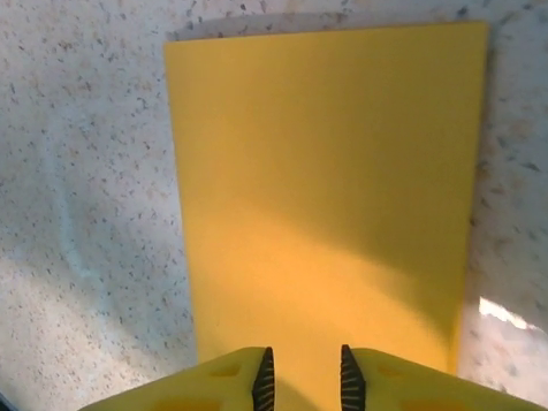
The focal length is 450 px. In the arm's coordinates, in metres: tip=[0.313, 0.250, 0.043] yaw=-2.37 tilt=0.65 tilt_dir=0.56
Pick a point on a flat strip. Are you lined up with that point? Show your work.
Flat strip: at (322, 174)
Where the gripper would land if it went straight down: (379, 303)
Gap right in the image ~ -0.017 m
Gap up in the image ~ 0.032 m
Image right, in the arm's axes = (cos(yaw), sin(yaw)) = (cos(-2.37), sin(-2.37)) = (-0.717, -0.697)
Image up, in the arm's axes = (-sin(yaw), cos(yaw)) = (0.697, -0.717)
Move = gap right * image right + gap up * image up = -0.017 * (-0.717, -0.697) + 0.032 * (0.697, -0.717) = (0.034, -0.011) m
Goal = tip + move = (0.313, 0.250) + (0.034, -0.011) = (0.347, 0.239) m
Distance to move = sqrt(0.034**2 + (-0.011)**2) = 0.036 m
Lined up (within 0.02 m)? 0.036 >= 0.02, so no
